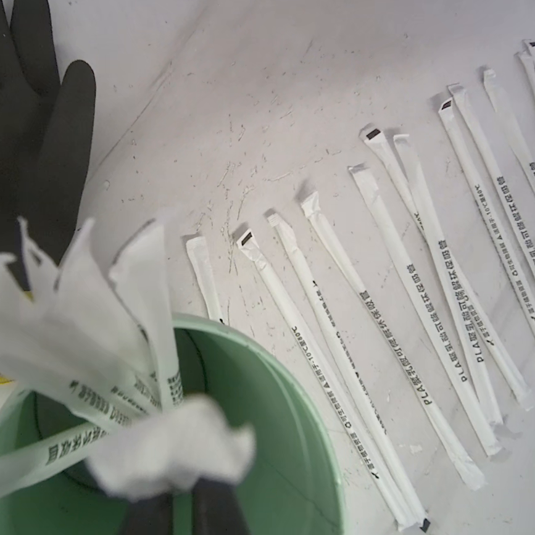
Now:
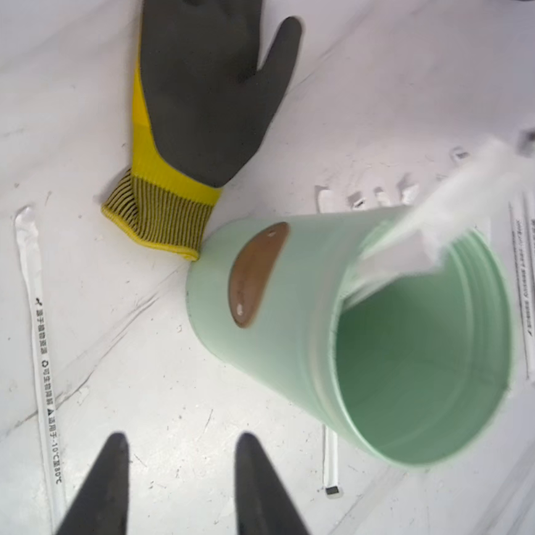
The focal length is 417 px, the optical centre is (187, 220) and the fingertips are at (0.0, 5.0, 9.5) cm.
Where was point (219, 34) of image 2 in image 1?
out of view
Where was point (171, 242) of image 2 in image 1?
out of view
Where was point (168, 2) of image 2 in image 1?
out of view
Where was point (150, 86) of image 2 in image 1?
out of view
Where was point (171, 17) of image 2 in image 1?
out of view
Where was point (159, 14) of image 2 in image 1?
out of view
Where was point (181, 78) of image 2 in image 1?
out of view
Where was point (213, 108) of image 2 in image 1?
[14, 194]
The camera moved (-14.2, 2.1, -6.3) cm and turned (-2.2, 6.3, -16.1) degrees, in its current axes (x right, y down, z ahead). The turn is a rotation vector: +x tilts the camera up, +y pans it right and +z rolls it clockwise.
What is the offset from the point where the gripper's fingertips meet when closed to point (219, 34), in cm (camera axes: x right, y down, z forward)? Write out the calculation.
Same point in image 1: out of view, so can't triangulate
Depth by eye ≈ 29.4 cm
Right of the camera ≈ 2.3 cm
Down from the camera ≈ -12.3 cm
From the fingertips = (right, down, depth) − fingertips = (2.3, -12.3, 29.4) − (0.0, 5.0, 9.5) = (2.3, -17.3, 19.9) cm
Between the fingers? no
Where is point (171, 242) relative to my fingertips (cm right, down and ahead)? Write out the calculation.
Same point in image 1: out of view, so can't triangulate
Depth by eye ≈ 28.8 cm
Right of the camera = (x − centre x) × depth / focal length = (171 − 187) × 28.8 / 417 = -1.1 cm
Down from the camera = (y − centre y) × depth / focal length = (242 − 220) × 28.8 / 417 = 1.5 cm
From the fingertips = (right, down, depth) − fingertips = (-1.1, 1.5, 28.8) − (0.0, 5.0, 9.5) = (-1.1, -3.5, 19.3) cm
Between the fingers? no
